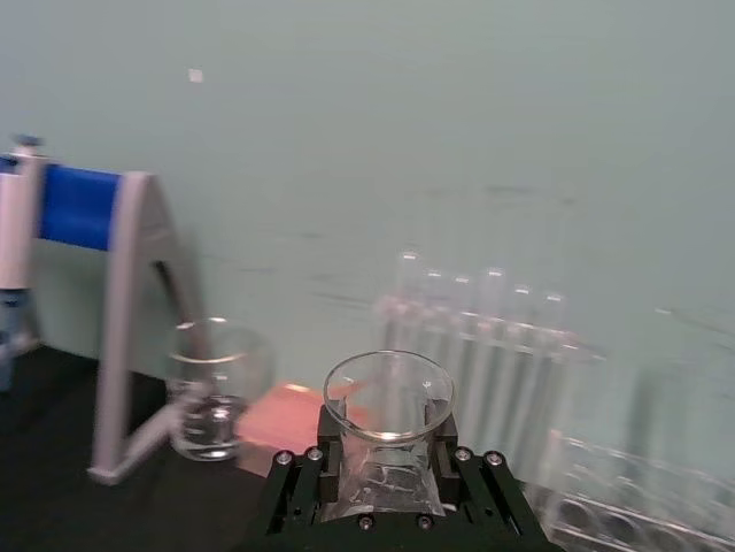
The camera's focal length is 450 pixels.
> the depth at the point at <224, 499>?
0.403 m
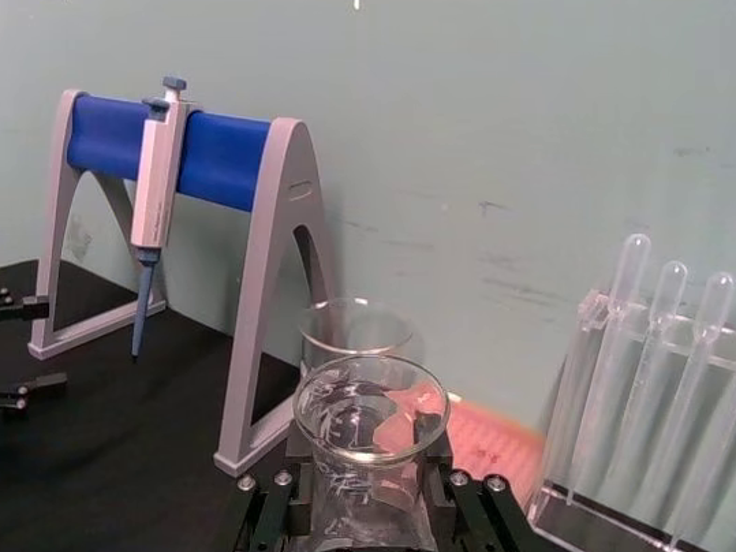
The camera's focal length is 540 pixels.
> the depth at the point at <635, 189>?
0.355 m
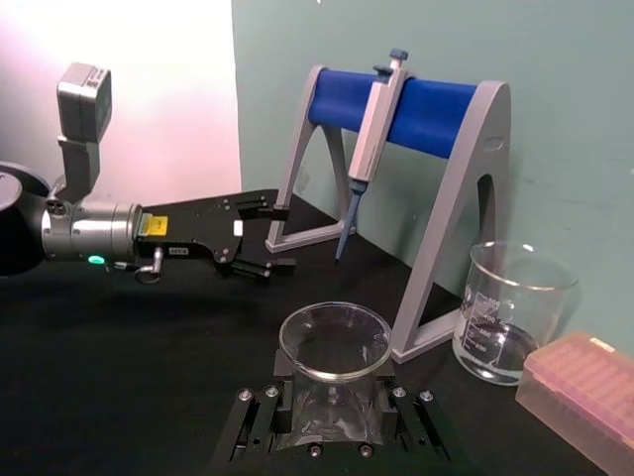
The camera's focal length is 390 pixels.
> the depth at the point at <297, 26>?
0.720 m
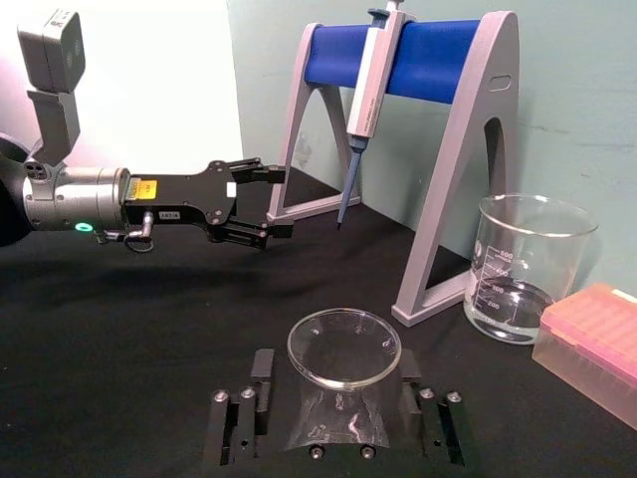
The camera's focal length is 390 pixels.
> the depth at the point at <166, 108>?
0.956 m
